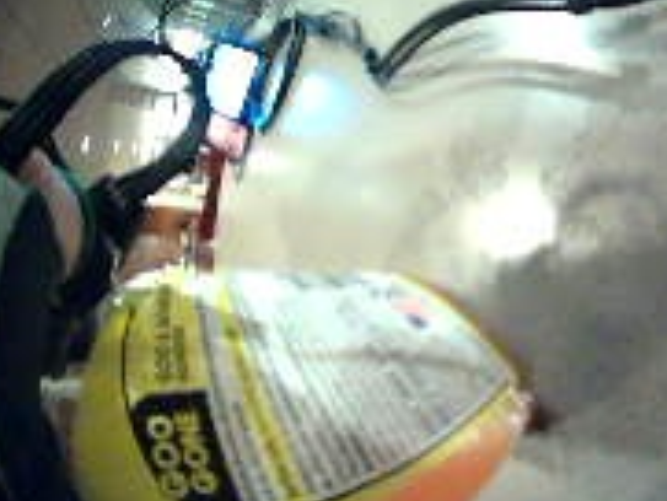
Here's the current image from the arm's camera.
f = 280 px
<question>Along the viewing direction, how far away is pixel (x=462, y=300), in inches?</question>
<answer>Pixel (x=462, y=300) sits about 3.8 in away.</answer>
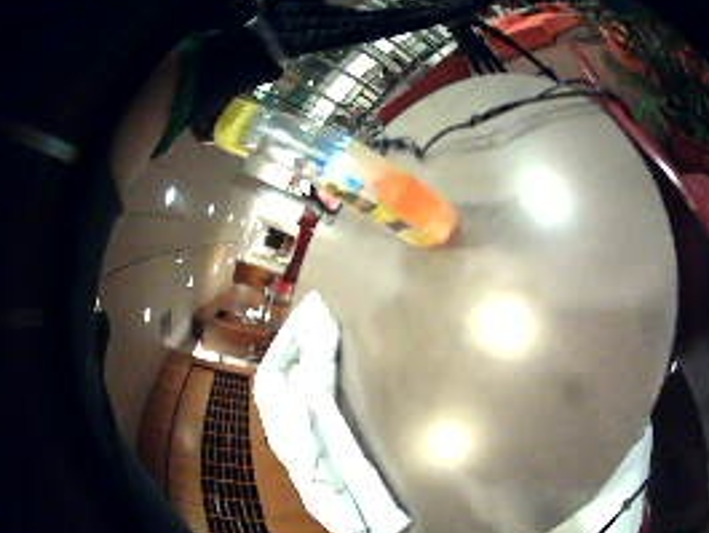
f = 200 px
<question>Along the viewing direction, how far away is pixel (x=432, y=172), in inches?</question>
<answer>Pixel (x=432, y=172) sits about 8.3 in away.</answer>
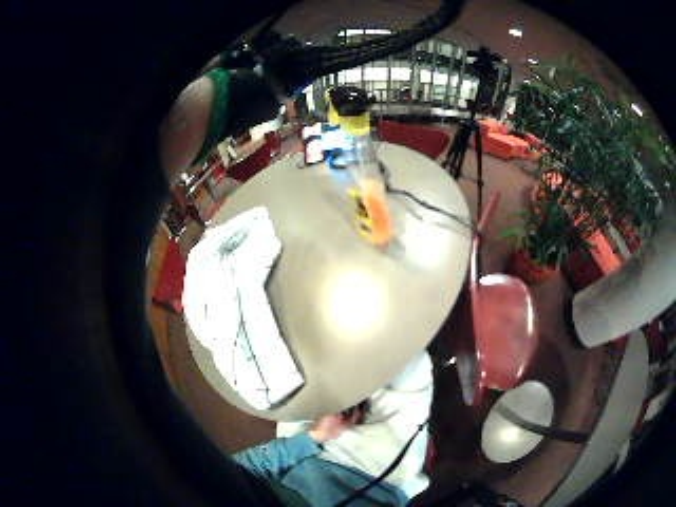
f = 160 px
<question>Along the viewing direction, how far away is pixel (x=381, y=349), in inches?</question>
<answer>Pixel (x=381, y=349) sits about 7.7 in away.</answer>
